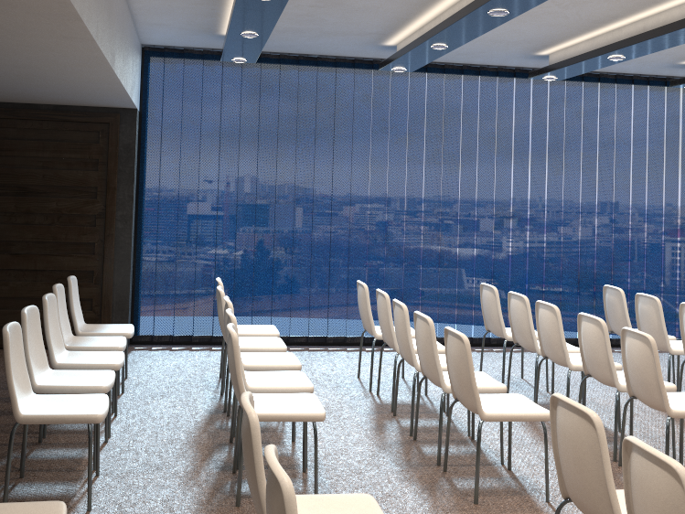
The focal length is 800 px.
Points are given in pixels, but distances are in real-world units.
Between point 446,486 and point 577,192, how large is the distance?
531 cm

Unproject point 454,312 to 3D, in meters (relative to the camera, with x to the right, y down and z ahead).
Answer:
(1.24, 0.60, 9.07)

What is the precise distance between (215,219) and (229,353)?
4.20 m

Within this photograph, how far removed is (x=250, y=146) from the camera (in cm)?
847

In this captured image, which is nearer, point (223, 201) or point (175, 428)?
point (175, 428)

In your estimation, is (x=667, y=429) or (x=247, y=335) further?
(x=247, y=335)

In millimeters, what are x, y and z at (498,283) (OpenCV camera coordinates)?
(1740, 288, 9112)

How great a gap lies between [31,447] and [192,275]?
11.6 ft

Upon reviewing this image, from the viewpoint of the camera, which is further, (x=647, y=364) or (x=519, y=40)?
(x=519, y=40)

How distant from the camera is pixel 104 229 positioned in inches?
317

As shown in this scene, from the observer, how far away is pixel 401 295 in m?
8.94

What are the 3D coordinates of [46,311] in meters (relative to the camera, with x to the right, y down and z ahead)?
(-1.96, 0.36, 5.30)

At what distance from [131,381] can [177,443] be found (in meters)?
1.74

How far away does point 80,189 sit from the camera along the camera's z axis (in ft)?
26.2

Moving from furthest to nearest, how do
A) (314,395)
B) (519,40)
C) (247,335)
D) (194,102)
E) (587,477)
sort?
1. (194,102)
2. (519,40)
3. (247,335)
4. (314,395)
5. (587,477)

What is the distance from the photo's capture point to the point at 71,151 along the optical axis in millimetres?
7928

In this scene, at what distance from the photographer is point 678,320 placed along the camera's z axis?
9740 millimetres

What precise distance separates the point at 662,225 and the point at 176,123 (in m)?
5.67

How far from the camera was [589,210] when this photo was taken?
926 cm

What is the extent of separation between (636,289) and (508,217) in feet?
5.71

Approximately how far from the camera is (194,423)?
5771mm

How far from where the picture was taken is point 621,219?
9.34m

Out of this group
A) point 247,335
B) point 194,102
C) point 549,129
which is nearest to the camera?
point 247,335
